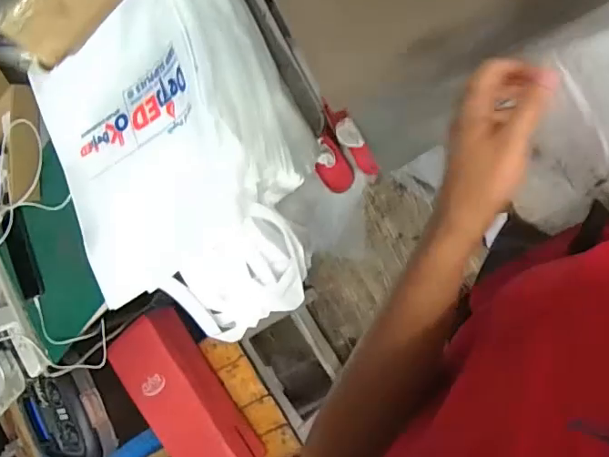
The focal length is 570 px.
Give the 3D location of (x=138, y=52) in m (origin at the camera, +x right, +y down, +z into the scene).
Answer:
(-0.260, -0.245, 0.777)

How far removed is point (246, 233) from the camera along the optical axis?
69.4cm

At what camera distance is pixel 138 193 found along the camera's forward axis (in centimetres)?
73.1

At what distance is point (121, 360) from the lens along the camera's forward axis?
4.007ft

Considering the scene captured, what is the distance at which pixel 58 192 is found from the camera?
0.964m

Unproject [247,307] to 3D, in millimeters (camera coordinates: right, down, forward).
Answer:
(-80, 103, 755)

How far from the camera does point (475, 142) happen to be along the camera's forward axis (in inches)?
14.69

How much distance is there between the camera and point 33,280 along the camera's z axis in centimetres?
102.0

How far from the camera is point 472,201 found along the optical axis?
37.6 centimetres

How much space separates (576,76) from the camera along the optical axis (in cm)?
38.2

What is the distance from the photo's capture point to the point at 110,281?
751 mm
